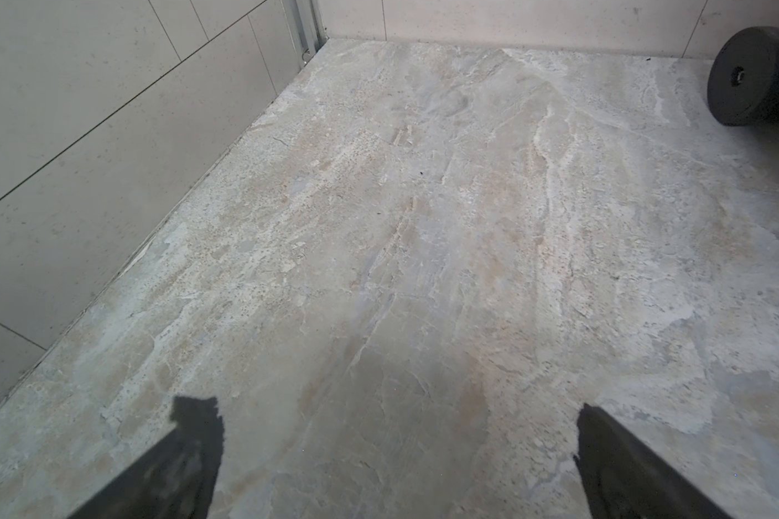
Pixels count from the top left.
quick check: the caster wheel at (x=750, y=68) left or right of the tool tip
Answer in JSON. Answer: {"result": "right"}
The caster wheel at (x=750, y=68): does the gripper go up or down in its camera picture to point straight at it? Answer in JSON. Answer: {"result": "up"}
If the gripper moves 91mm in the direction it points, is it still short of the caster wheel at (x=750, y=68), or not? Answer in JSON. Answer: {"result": true}
